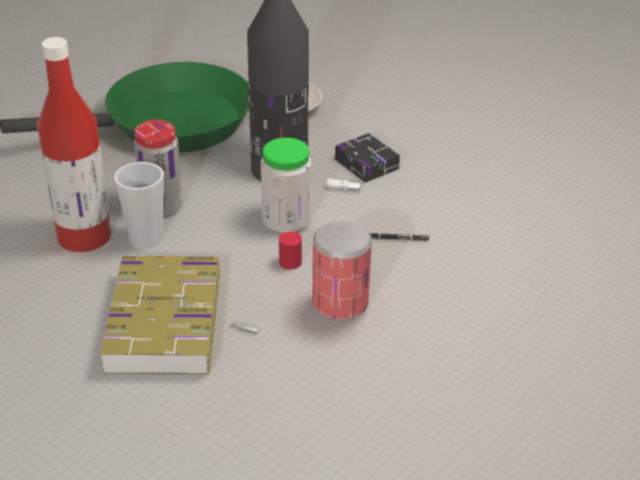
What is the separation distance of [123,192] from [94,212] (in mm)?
58

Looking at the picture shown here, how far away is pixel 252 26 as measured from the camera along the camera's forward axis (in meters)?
1.463

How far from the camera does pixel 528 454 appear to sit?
117.7 cm

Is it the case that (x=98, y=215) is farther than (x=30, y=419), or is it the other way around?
(x=98, y=215)

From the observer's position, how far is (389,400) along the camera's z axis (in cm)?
124.0

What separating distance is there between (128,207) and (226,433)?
0.374 meters

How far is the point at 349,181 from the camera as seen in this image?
1.573 meters

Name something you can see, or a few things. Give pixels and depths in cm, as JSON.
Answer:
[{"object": "bottle", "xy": [72, 158], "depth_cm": 135.9}, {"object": "cylinder", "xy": [290, 250], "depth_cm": 140.9}]

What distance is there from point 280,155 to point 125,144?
0.354 m

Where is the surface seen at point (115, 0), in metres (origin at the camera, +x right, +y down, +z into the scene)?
(-0.407, -0.477, 2.087)

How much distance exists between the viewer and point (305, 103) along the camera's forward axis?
1.528 m

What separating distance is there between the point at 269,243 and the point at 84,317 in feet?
0.921

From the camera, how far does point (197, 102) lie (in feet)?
5.807

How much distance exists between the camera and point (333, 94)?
180.6 centimetres

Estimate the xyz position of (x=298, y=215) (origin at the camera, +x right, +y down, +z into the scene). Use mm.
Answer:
(-30, -34, 1473)

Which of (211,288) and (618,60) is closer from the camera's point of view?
(211,288)

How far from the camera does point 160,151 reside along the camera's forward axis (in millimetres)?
1448

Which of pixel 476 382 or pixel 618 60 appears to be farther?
pixel 618 60
